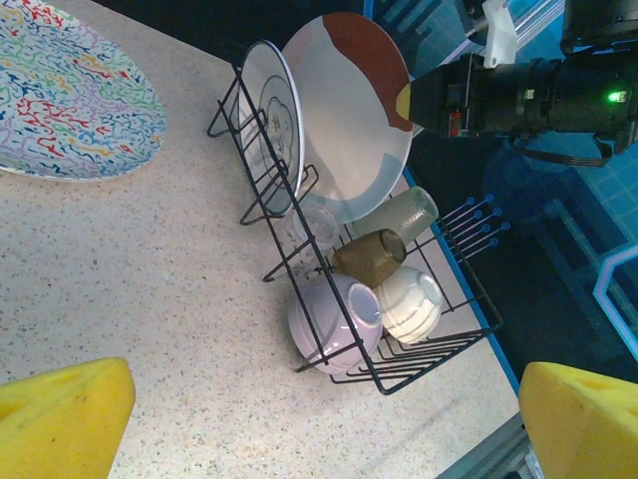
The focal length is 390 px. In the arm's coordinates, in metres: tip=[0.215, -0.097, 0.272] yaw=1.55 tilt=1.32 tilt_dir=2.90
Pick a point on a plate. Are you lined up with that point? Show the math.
Plate: at (83, 119)
Spot straight below the gripper: below the image
Offset right in the image ≈ -0.123 m
Offset up in the image ≈ 0.324 m
Image right, in the arm's axes = (cos(yaw), sin(yaw)) = (cos(1.55), sin(1.55)) = (0.021, 1.000)
Image up, in the arm's axes = (-sin(yaw), cos(yaw)) = (-1.000, 0.021)
Move = offset right × image right + offset up × image up = -0.123 × (0.021, 1.000) + 0.324 × (-1.000, 0.021) = (-0.327, -0.116) m
Goal = tip + move = (0.215, -0.097) + (-0.327, -0.116) = (-0.112, -0.213) m
Distance to move = √((-0.327)² + (-0.116)²) = 0.347 m
Lined up (within 0.02 m)? 0.347 ≥ 0.02, so no
